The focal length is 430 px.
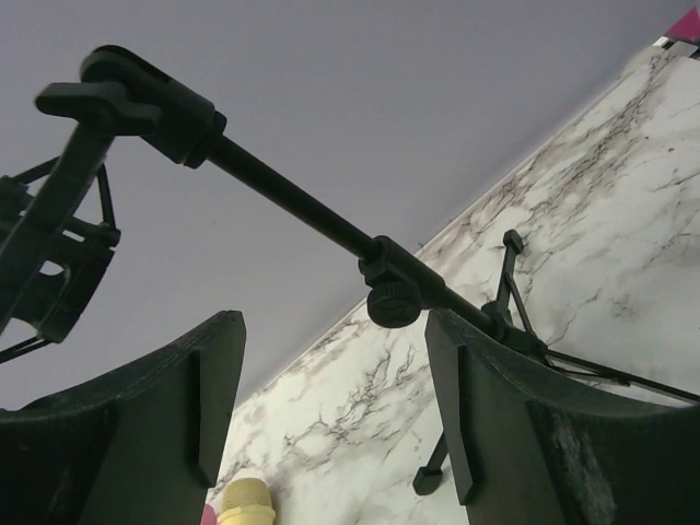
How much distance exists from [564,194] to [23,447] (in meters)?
0.345

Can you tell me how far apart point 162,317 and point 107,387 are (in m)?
0.384

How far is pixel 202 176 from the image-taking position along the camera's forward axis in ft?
1.153

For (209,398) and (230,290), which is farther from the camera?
(230,290)

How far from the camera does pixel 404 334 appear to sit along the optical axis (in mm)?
377

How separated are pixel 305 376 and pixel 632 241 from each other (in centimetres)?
32.5

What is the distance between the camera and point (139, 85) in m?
0.120

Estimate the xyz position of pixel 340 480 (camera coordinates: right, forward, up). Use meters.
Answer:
(-0.010, 0.348, -0.176)

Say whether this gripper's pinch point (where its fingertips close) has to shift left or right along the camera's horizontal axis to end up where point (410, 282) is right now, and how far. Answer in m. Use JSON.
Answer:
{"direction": "right", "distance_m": 0.030}

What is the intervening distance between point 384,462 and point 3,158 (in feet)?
1.204

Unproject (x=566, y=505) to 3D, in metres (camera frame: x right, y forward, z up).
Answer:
(0.030, 0.060, -0.034)

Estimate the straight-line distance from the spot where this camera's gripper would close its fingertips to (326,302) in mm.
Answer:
307

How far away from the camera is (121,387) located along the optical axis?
0.268ft

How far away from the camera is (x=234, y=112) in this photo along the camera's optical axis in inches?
12.74

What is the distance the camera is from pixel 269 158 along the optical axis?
351 mm

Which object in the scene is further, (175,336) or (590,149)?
(175,336)

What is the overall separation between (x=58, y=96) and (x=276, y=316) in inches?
14.38

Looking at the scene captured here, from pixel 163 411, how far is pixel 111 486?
1.9cm

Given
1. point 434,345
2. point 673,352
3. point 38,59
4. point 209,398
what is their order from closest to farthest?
point 209,398 → point 434,345 → point 673,352 → point 38,59

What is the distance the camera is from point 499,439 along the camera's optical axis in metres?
0.079

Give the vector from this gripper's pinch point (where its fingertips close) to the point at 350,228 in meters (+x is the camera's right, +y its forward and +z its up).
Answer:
(0.005, 0.020, 0.034)

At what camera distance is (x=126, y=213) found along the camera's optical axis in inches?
14.20

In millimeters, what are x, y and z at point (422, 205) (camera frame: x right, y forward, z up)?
(65, 399, 55)

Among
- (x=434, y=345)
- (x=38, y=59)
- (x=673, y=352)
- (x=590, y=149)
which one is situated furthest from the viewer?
(x=590, y=149)

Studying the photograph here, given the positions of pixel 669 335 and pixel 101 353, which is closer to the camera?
pixel 669 335

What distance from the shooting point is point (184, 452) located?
95mm

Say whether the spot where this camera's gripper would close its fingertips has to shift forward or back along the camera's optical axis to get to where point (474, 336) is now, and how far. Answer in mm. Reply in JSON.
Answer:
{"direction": "back", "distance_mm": 37}
